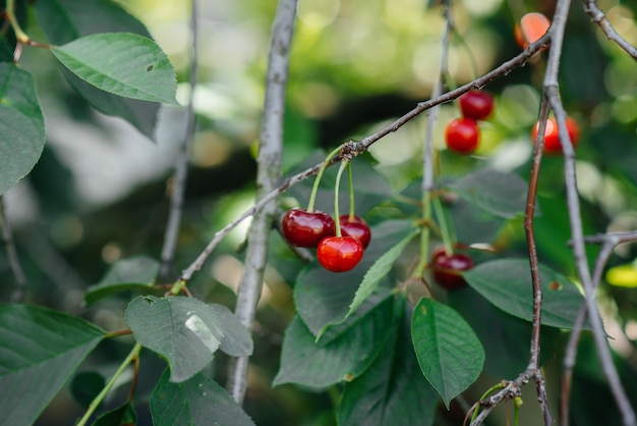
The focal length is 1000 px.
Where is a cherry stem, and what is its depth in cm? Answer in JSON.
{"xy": [337, 197], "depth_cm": 39.3}
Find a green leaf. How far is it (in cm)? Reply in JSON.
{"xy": [186, 331], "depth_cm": 37.1}
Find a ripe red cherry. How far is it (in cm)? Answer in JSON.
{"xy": [306, 227], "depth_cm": 41.4}
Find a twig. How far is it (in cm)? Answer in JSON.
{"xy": [366, 144], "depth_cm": 38.1}
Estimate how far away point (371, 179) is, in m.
0.492
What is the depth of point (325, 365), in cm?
42.6
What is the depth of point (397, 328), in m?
0.450
